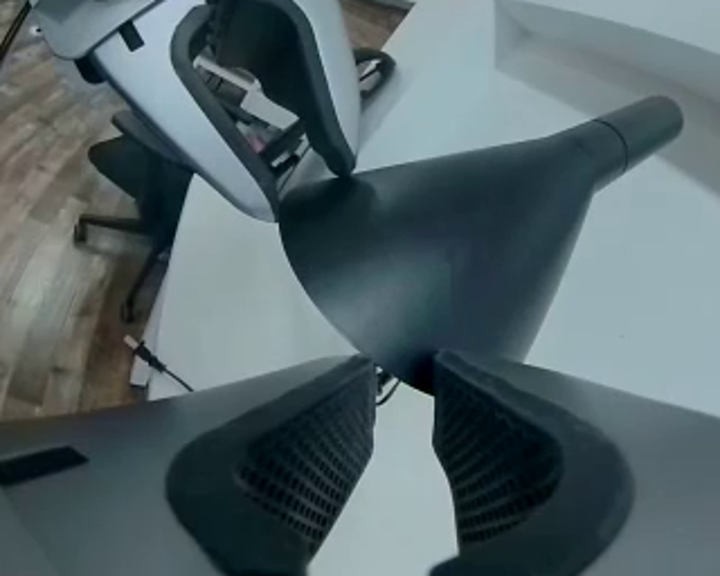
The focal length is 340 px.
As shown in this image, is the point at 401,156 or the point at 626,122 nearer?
the point at 626,122

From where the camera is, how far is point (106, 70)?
104 millimetres

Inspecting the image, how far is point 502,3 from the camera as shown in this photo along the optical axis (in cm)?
65.0

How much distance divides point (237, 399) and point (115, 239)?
1528 millimetres

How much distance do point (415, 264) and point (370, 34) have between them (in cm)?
219.1

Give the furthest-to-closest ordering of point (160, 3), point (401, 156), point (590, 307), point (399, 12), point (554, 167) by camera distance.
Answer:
point (399, 12)
point (401, 156)
point (590, 307)
point (554, 167)
point (160, 3)

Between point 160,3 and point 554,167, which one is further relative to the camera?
point 554,167

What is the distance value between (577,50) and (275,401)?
0.963 meters

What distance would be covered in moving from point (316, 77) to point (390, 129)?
2.808 feet

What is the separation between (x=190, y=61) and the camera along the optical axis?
0.115 metres

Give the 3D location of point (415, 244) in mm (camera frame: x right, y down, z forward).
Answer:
(20, -16, 124)

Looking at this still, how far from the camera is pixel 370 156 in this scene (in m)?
0.961

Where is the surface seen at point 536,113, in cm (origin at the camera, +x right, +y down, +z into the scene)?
(43.5, -41.3, 68.3)

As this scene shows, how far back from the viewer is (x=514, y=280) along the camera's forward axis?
0.442ft

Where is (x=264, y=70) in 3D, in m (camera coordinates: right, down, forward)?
(-0.061, -0.123, 0.170)

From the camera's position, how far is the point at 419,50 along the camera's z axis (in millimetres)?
829

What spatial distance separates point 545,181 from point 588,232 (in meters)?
0.551

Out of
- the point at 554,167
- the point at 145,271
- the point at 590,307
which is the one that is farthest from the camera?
the point at 145,271

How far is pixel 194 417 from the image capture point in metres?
0.075

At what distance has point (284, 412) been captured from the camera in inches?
3.25

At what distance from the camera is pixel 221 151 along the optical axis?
129 mm

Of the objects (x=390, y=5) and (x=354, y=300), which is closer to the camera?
(x=354, y=300)

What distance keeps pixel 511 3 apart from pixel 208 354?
100.9cm
